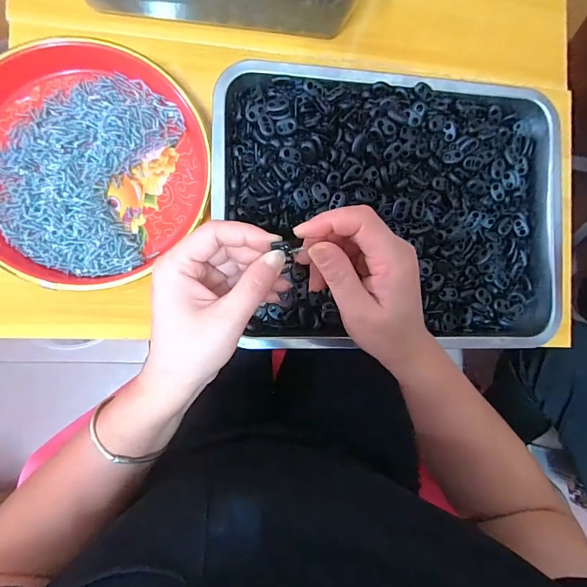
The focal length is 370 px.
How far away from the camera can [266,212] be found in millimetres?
350

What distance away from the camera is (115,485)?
263 millimetres

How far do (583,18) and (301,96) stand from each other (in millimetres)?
830

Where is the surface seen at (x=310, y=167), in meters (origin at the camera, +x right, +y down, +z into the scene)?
(0.016, -0.119, 0.356)

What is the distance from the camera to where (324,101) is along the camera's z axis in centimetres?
35.7

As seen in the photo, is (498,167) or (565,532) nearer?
(565,532)

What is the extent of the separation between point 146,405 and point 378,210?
0.26 metres

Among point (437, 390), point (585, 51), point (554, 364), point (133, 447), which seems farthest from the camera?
point (585, 51)

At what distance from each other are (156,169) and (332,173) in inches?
6.76

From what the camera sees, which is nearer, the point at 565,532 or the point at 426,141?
the point at 565,532

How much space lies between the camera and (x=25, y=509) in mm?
253

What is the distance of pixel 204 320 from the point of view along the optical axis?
21.4 cm

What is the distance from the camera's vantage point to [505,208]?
0.41 metres

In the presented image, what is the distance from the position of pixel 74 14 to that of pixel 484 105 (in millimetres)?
445

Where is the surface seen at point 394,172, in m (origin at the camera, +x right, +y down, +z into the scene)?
(0.097, -0.116, 0.361)

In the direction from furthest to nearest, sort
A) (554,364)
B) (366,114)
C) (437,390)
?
(554,364) > (366,114) > (437,390)

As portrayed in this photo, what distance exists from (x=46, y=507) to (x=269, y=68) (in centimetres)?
40.0

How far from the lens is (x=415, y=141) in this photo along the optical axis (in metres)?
0.37

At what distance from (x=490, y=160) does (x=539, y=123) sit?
7.4 cm

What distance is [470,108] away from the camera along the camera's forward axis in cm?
39.6

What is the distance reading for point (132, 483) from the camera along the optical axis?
268 mm

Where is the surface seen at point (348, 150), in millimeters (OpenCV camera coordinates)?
(52, -135, 357)

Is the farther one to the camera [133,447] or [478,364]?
[478,364]
